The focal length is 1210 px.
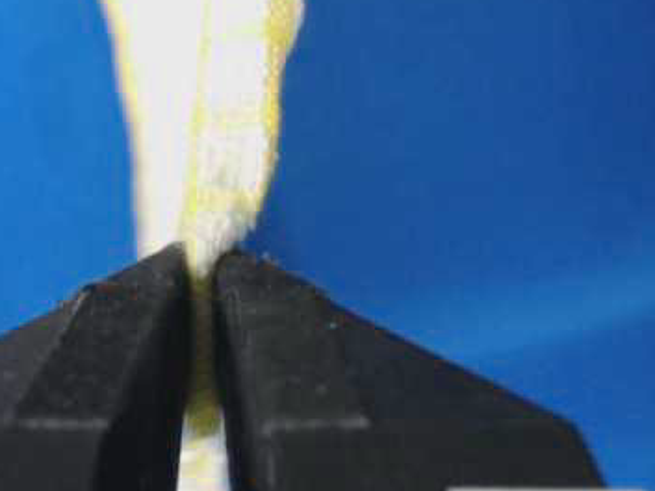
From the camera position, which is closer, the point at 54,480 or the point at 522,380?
the point at 54,480

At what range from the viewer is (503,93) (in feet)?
1.055

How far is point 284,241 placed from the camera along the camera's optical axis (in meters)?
0.315

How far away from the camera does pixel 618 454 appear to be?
293mm

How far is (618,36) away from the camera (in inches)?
12.73

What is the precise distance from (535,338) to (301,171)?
7.4 centimetres

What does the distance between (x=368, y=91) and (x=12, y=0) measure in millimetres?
105

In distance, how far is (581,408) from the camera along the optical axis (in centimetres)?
29.7

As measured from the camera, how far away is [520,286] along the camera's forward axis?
0.306 metres

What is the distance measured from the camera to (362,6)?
1.089 feet

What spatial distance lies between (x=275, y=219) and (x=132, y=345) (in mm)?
212

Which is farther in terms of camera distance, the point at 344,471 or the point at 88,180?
the point at 88,180

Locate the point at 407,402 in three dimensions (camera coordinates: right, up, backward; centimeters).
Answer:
(0.6, -1.2, -9.2)

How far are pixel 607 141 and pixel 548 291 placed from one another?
43 millimetres

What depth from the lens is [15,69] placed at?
1.087 ft

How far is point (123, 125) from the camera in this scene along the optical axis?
0.325 m

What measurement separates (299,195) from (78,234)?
60mm

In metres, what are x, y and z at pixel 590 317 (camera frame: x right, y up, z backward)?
(0.064, -0.018, -0.303)

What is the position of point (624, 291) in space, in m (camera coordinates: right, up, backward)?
(0.073, -0.011, -0.304)

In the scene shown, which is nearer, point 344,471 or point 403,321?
point 344,471

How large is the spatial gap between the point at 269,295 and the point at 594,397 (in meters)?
0.191
